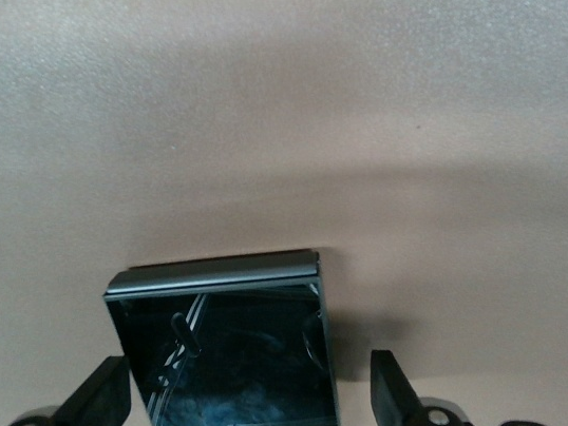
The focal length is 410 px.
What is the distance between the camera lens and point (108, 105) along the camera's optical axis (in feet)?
0.389

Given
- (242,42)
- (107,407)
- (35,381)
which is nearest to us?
(242,42)

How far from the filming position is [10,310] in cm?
14.9

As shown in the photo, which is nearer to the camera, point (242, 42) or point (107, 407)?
point (242, 42)

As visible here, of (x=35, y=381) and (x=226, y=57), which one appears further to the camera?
(x=35, y=381)

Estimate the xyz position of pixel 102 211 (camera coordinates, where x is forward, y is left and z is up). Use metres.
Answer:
(0.132, 0.059, 0.001)

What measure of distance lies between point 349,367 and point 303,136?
8.7cm

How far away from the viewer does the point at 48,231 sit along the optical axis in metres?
0.136

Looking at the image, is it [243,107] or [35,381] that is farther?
[35,381]

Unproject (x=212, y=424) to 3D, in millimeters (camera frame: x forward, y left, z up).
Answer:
(147, 26, -76)

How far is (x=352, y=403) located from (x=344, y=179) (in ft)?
0.292

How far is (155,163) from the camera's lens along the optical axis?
0.125 meters

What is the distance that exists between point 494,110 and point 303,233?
6.6 cm

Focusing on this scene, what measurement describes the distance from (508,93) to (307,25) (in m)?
0.058

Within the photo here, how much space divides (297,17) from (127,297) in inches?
3.87

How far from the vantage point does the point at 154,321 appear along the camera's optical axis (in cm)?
13.3

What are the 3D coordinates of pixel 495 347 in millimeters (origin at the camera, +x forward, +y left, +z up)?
(143, -73, -47)

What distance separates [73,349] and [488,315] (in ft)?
0.493

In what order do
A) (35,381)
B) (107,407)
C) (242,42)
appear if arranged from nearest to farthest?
(242,42) < (107,407) < (35,381)

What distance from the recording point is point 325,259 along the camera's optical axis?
0.135m

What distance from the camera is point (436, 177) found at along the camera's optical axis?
122mm

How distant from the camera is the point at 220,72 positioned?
0.114 m

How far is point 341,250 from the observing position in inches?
5.23
